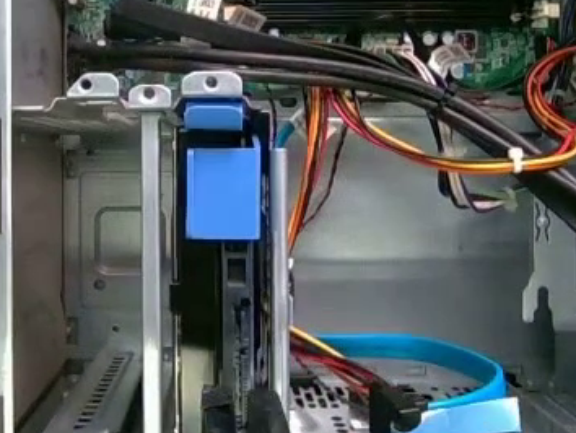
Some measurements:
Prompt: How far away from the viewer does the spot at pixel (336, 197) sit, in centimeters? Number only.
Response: 34.4

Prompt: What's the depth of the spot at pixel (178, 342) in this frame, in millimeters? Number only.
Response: 189

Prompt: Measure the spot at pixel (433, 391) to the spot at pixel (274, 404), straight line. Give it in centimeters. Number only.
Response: 20.8

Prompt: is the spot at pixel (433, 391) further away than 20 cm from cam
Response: yes

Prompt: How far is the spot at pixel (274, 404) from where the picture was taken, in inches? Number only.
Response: 5.9

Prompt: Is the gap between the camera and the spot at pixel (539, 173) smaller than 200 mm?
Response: no

